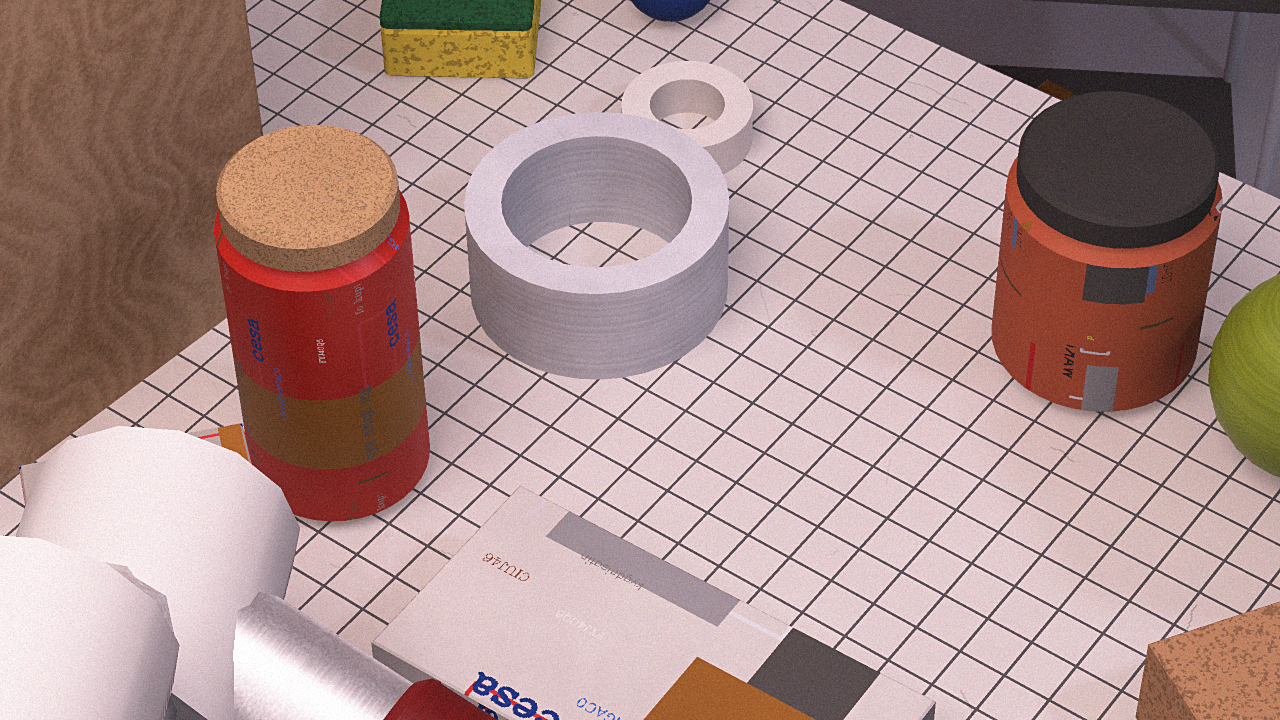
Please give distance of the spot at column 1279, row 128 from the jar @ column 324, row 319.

47.8 inches.

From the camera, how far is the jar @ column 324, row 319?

42.3 inches.

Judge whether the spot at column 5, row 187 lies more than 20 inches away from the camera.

Yes.

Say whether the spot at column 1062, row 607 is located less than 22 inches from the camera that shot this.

No.

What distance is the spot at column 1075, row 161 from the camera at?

45.0 inches.

